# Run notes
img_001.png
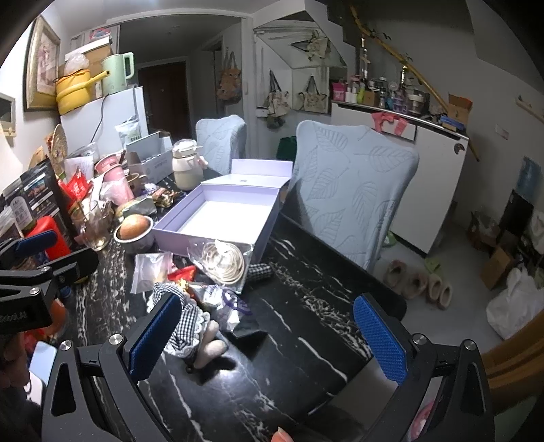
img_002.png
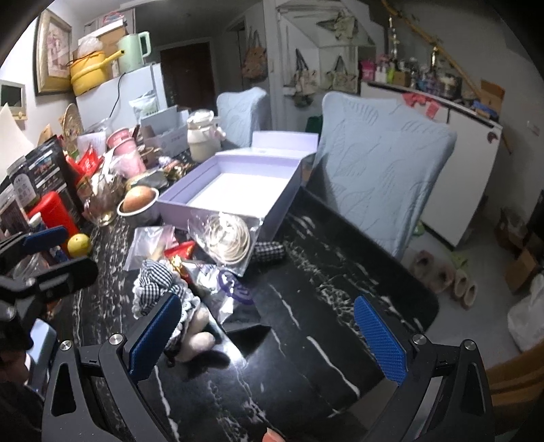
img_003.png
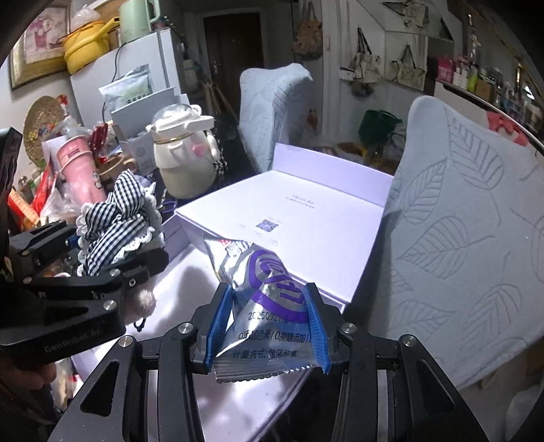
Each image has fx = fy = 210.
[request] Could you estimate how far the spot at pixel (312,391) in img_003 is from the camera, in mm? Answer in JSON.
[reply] {"estimate_mm": 152}
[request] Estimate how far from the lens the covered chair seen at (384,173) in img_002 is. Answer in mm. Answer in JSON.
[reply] {"estimate_mm": 494}
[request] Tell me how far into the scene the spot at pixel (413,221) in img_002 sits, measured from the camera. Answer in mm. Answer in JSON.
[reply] {"estimate_mm": 449}
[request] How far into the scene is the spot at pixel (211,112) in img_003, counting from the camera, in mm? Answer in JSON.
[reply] {"estimate_mm": 812}
